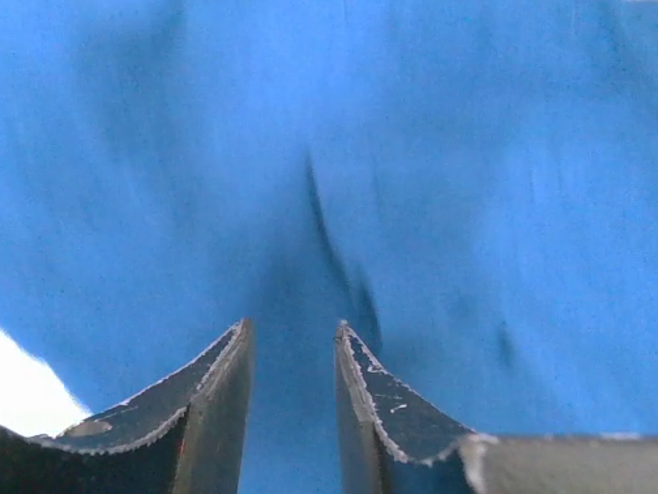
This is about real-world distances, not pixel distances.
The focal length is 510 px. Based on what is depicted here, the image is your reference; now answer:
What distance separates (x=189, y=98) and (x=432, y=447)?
0.18m

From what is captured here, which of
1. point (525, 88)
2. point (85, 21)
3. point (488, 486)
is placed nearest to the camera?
point (488, 486)

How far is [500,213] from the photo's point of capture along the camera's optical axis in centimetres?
21.4

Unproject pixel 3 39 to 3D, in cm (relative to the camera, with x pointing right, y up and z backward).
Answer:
(-12.6, 8.0, -19.7)

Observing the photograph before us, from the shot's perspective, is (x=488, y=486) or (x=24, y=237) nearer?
(x=488, y=486)

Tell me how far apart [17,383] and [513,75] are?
0.23m

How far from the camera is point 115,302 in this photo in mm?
187

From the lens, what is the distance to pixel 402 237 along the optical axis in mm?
207

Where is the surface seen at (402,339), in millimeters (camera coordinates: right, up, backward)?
(27, -34, -190)

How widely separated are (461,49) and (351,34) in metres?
0.05

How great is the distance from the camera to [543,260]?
0.21 m

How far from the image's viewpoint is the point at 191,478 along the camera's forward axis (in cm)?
7.1

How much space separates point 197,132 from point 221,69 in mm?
28

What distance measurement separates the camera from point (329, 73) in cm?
21.4

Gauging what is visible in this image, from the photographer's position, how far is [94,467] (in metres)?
0.04

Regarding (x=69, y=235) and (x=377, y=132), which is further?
(x=377, y=132)

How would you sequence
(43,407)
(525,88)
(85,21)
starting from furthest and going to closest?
(525,88), (85,21), (43,407)

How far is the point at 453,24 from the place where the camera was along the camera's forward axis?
8.79 inches

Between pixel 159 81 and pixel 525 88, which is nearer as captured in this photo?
pixel 159 81

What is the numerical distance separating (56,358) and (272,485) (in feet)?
0.30

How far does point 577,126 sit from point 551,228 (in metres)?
0.05

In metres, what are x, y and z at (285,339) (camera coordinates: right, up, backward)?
(-0.017, -0.035, -0.192)

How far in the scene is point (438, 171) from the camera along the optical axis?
21.3 cm
